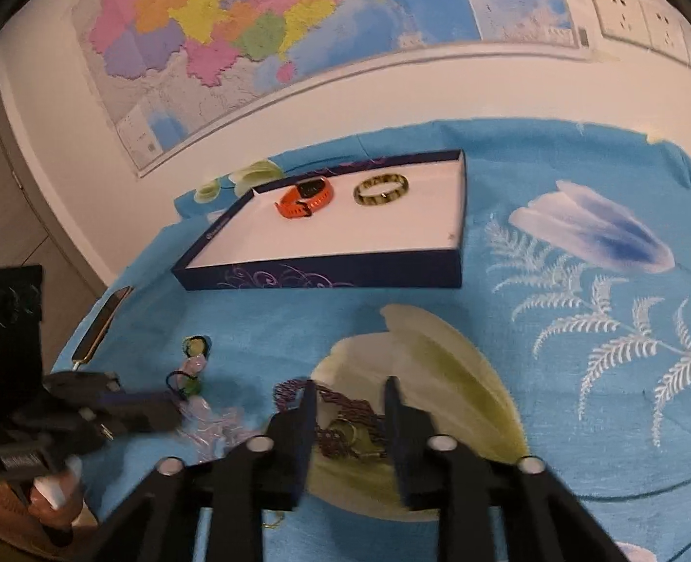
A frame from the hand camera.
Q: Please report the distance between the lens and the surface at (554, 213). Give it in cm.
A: 20.7
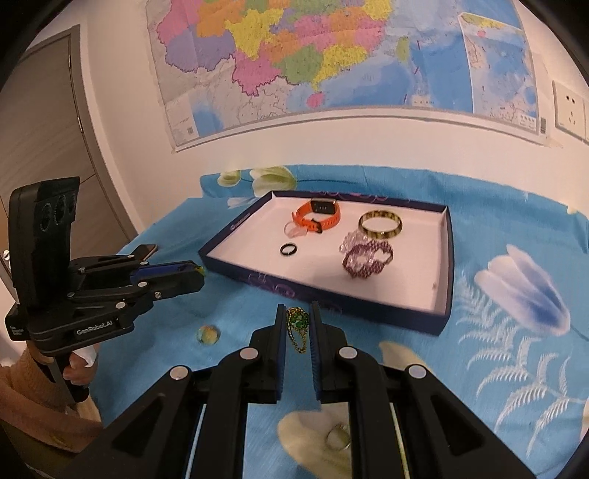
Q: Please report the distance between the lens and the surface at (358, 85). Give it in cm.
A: 28.8
